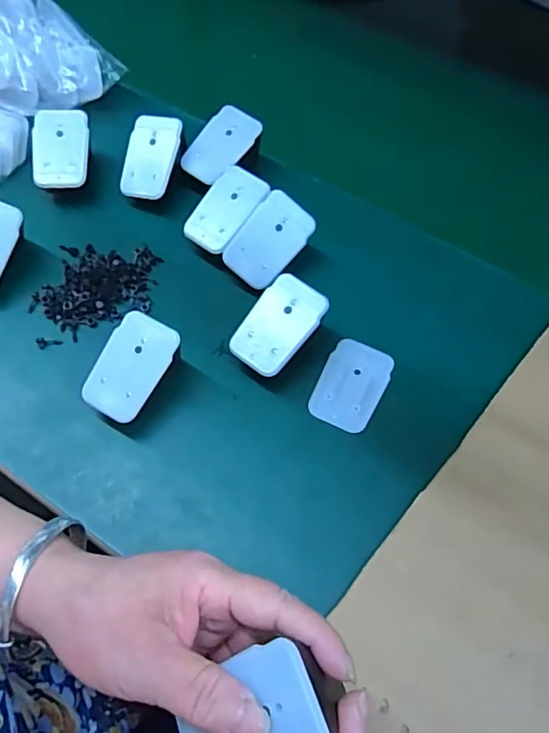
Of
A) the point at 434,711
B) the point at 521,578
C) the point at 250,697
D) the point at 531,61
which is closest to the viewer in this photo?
the point at 250,697

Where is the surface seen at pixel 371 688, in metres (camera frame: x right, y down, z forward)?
(0.054, 0.180, 0.280)

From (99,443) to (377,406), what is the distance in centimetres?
19.6

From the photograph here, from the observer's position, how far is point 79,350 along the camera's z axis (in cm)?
39.2

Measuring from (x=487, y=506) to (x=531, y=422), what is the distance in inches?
2.85

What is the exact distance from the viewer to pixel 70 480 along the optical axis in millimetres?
339

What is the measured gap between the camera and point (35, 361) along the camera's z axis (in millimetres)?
385

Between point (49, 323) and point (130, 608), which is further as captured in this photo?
point (49, 323)

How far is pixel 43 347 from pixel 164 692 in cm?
27.5

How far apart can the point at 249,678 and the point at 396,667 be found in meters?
0.12

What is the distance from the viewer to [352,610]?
298 millimetres

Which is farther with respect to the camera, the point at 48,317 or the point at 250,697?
the point at 48,317

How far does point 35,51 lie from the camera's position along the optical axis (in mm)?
469

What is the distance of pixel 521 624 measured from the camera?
0.29 meters

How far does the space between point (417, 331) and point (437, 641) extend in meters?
0.22

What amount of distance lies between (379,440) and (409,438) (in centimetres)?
2.1

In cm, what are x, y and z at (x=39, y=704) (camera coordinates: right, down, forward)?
(-13.3, 19.1, 28.6)

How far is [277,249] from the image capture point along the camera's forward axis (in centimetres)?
40.0

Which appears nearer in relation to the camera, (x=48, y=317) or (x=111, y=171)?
(x=48, y=317)

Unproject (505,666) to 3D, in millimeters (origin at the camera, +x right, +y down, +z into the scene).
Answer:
(129, 167, 280)

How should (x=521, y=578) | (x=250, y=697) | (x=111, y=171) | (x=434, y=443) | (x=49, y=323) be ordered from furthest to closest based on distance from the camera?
1. (x=111, y=171)
2. (x=49, y=323)
3. (x=434, y=443)
4. (x=521, y=578)
5. (x=250, y=697)

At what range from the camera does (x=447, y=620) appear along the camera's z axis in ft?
0.95

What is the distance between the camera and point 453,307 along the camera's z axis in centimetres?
41.2
